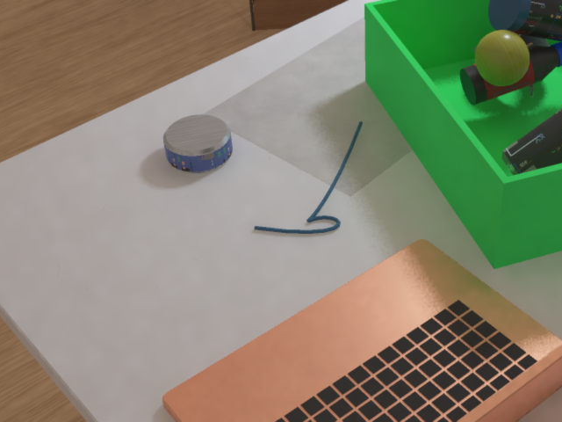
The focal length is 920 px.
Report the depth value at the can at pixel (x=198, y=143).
113.9 cm.

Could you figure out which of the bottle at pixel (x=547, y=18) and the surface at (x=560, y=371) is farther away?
The bottle at pixel (x=547, y=18).

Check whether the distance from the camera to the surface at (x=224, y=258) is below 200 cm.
Yes.

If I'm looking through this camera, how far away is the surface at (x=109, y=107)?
272.9 cm.

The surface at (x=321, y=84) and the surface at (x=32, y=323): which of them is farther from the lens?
The surface at (x=321, y=84).

